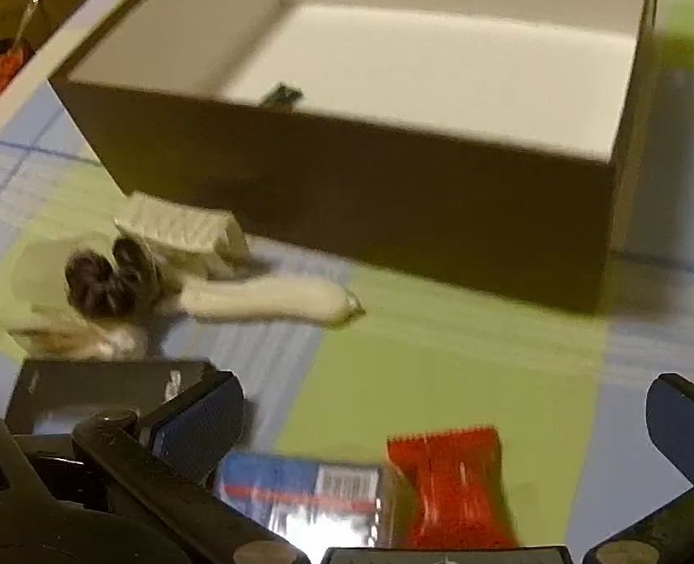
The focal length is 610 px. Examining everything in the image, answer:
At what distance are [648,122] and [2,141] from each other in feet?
1.853

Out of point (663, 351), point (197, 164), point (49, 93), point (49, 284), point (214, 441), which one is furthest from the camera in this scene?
point (49, 93)

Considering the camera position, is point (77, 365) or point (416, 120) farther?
point (416, 120)

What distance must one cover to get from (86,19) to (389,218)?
532 mm

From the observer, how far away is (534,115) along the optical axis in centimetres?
38.0

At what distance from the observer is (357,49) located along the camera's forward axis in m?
0.462

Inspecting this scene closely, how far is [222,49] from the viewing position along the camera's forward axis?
1.573 ft

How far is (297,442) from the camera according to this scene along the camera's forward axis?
302 mm

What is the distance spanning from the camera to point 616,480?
251 mm

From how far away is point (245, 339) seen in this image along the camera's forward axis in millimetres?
343

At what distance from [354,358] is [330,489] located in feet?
0.276

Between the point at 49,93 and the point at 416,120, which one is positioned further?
the point at 49,93

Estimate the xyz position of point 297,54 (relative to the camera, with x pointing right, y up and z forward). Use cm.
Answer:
(-4.3, 18.2, 47.9)

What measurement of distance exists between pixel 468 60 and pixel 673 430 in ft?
1.212

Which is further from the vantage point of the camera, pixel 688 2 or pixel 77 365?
pixel 688 2

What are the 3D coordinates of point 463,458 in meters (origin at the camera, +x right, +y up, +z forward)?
(0.048, -0.076, 0.255)

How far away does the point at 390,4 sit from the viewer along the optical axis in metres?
0.475

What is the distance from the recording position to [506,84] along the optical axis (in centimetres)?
40.1

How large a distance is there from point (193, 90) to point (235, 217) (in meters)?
0.177

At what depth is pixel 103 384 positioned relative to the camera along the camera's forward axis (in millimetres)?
295

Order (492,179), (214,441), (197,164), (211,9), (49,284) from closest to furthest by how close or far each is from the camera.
(214,441), (492,179), (197,164), (49,284), (211,9)

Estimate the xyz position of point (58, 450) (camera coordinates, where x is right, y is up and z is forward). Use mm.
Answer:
(-45, -26, 86)

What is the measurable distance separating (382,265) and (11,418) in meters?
0.225
